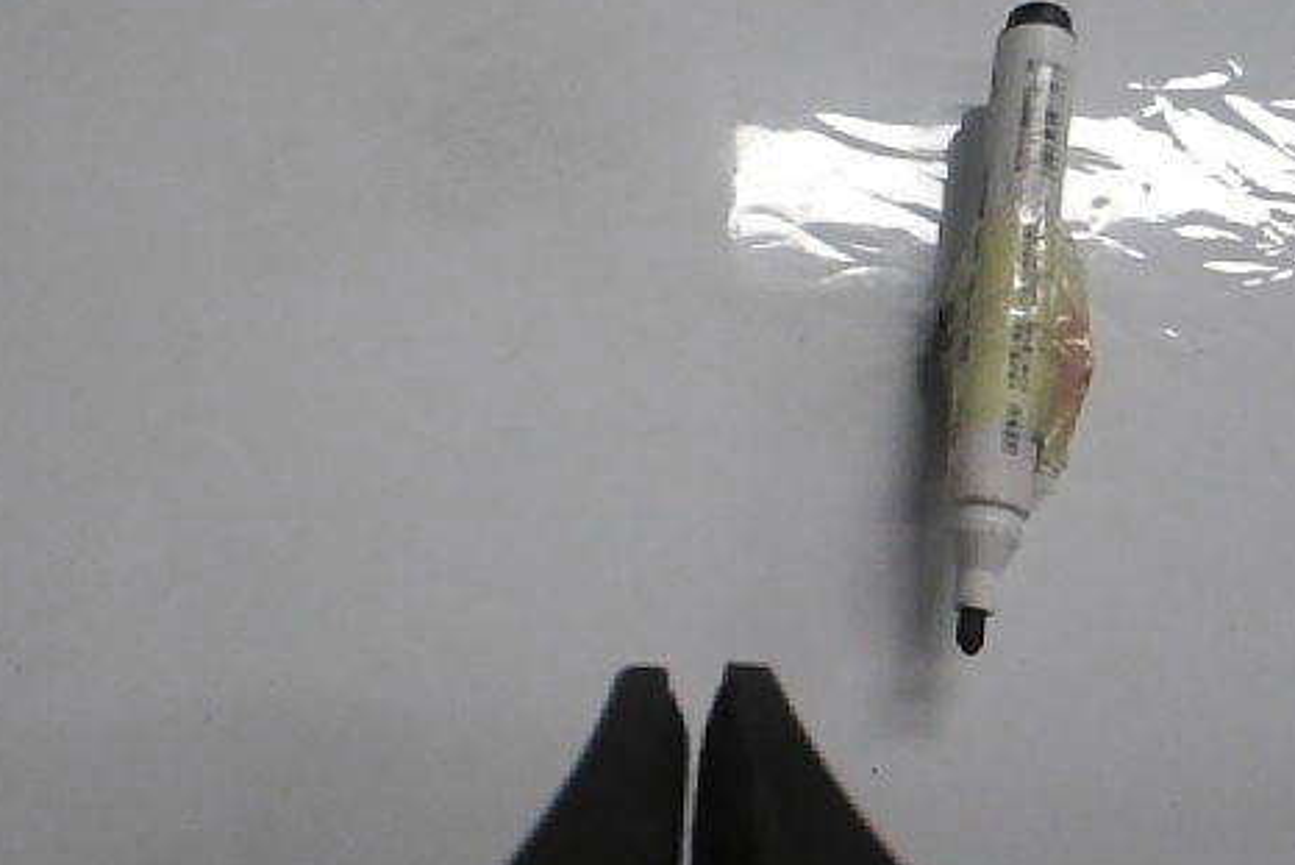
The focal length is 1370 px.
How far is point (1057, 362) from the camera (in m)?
0.251
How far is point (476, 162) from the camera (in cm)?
27.9
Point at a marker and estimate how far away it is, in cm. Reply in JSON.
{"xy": [1015, 298], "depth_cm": 24.8}
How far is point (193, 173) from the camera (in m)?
0.274
